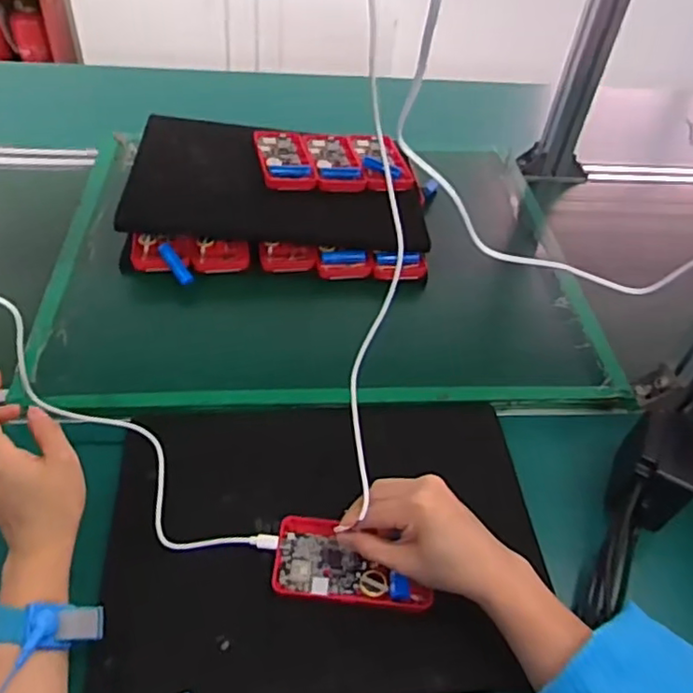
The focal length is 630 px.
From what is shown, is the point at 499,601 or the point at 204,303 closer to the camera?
the point at 499,601

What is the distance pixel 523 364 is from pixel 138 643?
46.8cm

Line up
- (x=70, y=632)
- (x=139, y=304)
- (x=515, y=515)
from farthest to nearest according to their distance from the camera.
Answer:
(x=139, y=304) > (x=515, y=515) > (x=70, y=632)

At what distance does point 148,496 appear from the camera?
1.700 ft

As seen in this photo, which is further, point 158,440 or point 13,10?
point 13,10

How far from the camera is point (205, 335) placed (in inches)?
26.75

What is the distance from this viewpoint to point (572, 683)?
0.397 meters

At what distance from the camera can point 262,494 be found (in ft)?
1.749

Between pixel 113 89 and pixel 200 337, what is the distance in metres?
0.894

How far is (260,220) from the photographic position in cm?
73.9

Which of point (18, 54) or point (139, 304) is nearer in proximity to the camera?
point (139, 304)

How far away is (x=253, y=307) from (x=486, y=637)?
40.7cm

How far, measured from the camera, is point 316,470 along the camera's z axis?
0.545 m

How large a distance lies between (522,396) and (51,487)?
0.426m

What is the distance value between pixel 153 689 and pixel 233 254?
1.448ft

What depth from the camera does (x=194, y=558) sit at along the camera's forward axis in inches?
19.18

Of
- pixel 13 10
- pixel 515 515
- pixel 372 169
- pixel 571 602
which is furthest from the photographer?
pixel 13 10

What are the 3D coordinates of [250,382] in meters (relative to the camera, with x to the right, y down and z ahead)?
(-0.100, 0.038, 0.661)

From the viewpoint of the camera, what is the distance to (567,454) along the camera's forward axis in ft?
1.999

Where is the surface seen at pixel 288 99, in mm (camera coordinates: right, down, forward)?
(-124, -526, 1345)

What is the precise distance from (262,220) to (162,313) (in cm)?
16.1

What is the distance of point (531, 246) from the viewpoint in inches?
32.08

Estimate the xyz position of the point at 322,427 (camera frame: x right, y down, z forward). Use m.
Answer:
(-0.021, 0.072, 0.565)
